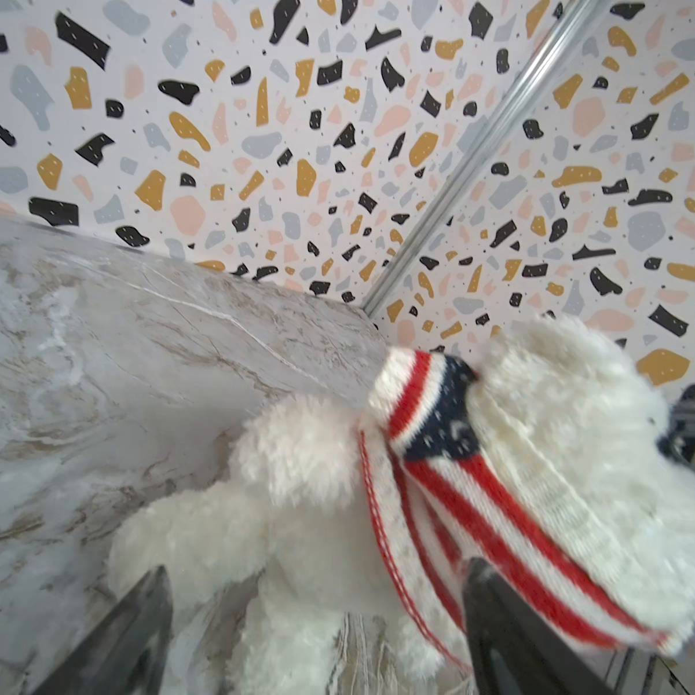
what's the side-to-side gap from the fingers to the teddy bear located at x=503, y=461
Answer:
right: 7.3 cm
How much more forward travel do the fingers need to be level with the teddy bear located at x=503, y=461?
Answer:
5.6 cm
